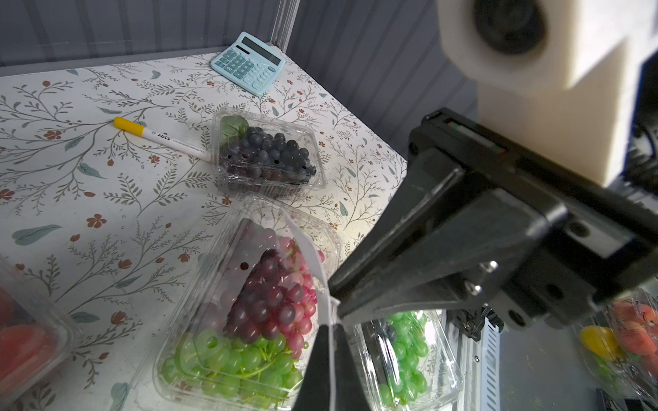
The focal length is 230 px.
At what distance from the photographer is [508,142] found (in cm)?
9.6

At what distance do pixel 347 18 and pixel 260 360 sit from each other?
75.1 centimetres

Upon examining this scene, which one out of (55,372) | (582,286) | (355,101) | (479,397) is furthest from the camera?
(355,101)

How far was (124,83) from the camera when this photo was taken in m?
0.380

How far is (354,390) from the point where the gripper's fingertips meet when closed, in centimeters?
3.3

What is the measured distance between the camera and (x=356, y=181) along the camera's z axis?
1.709 ft

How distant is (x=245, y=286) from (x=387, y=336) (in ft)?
0.620

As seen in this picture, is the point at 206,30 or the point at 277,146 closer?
the point at 277,146

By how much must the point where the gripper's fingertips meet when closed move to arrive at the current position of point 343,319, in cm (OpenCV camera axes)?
(0.6, -0.8, -0.4)

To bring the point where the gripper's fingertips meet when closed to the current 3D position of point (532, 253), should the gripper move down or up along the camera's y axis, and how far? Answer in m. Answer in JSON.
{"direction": "up", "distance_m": 0.032}

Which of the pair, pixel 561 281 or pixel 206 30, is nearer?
pixel 561 281

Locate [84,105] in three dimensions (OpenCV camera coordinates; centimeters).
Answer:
(-35.2, -13.5, 33.1)

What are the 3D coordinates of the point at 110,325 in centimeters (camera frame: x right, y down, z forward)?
(-21.3, 11.0, 22.4)

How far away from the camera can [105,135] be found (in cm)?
32.1

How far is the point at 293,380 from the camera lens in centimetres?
22.7

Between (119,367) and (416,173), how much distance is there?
11.77 inches

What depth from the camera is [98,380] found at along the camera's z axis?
0.665ft

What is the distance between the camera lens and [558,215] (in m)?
0.076

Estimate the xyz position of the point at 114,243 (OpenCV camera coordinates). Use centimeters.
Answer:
(-24.3, 4.0, 26.1)

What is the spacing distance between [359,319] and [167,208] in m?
0.313

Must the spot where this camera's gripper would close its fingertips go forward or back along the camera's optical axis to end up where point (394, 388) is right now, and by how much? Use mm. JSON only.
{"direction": "forward", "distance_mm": 165}

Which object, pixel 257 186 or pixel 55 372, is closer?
pixel 55 372

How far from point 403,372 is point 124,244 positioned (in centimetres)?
35.8

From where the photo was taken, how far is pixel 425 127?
0.113 m

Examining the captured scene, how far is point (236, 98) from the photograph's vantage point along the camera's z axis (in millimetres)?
489

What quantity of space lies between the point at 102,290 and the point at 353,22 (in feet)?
2.416

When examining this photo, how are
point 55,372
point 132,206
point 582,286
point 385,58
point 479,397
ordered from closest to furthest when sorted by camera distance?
point 582,286, point 55,372, point 132,206, point 479,397, point 385,58
